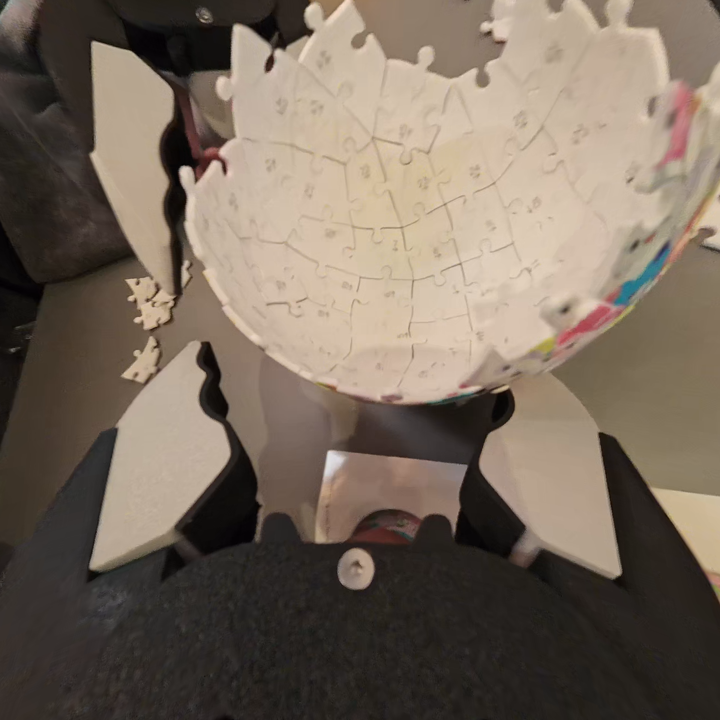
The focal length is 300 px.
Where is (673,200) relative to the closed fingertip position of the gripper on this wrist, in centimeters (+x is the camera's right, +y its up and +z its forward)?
(5.3, 1.6, -9.3)

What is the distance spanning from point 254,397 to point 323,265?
0.106 meters

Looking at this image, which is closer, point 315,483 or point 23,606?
point 23,606

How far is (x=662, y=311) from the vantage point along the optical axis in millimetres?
119

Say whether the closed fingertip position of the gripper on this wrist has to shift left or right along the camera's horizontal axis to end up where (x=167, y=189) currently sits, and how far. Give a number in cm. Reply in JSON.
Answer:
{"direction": "left", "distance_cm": 7.6}

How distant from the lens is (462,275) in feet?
0.402

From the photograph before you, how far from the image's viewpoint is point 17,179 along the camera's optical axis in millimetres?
271

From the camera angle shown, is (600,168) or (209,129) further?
(209,129)

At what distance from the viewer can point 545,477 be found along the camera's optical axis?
6.8 cm

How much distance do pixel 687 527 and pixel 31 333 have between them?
0.557 meters

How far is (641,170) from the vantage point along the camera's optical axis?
75 millimetres

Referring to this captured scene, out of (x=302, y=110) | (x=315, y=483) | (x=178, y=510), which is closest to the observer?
(x=178, y=510)

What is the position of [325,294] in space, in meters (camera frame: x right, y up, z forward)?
(-0.014, 0.026, 0.119)

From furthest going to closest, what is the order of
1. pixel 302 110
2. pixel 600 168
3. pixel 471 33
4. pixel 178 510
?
pixel 471 33
pixel 302 110
pixel 600 168
pixel 178 510

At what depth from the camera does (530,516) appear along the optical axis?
61 mm

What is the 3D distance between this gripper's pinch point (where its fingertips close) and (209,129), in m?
0.141

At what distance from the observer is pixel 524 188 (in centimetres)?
10.6

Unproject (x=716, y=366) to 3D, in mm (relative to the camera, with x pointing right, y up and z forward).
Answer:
(129, -2, 109)

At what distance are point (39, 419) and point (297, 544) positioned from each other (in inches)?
14.73

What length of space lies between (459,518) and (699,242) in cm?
14.6

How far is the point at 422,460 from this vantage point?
5.55 inches

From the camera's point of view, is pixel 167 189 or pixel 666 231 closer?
pixel 666 231

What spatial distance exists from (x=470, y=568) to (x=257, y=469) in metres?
0.151

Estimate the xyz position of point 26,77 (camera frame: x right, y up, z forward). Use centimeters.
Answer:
(-24.8, 21.0, 22.5)

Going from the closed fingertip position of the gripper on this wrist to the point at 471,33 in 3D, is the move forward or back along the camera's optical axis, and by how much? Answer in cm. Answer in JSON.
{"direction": "forward", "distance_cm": 4.9}

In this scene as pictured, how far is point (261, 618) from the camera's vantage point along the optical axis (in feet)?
0.143

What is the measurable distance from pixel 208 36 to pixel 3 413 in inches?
16.28
